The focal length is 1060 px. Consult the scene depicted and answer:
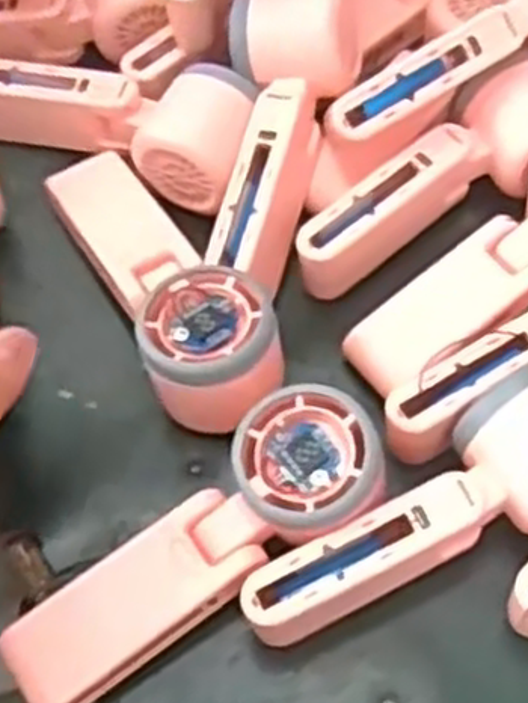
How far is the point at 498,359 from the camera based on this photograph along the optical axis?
1.478 feet

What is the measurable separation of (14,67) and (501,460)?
1.045 feet

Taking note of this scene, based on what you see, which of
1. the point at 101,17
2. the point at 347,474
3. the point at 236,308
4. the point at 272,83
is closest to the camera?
the point at 347,474

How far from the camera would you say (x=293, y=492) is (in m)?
0.417

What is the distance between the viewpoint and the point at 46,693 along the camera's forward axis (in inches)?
16.26

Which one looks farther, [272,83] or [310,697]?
[272,83]

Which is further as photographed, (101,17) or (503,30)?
(101,17)

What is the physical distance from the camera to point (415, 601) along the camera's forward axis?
0.440 m

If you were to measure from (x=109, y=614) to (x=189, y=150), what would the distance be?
0.714 feet

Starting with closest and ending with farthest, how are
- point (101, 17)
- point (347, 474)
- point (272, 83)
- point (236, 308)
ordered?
point (347, 474)
point (236, 308)
point (272, 83)
point (101, 17)

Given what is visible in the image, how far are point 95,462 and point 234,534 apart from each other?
0.087m

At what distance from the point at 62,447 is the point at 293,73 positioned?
208mm

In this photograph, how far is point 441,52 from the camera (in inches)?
19.32

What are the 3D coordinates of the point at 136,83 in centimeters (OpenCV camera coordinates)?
(-6.3, -13.4, 53.7)

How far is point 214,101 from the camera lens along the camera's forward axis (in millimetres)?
515

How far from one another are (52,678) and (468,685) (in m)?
0.162

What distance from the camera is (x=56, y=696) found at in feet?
1.353

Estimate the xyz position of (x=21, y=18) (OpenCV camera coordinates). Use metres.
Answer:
(-0.125, -0.174, 0.566)

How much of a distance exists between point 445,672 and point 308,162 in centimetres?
24.9

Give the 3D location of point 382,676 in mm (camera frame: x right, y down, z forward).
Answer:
(48, 131, 427)

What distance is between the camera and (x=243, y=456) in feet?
1.390

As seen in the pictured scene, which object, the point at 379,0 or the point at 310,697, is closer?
the point at 310,697

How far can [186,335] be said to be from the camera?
0.457 metres
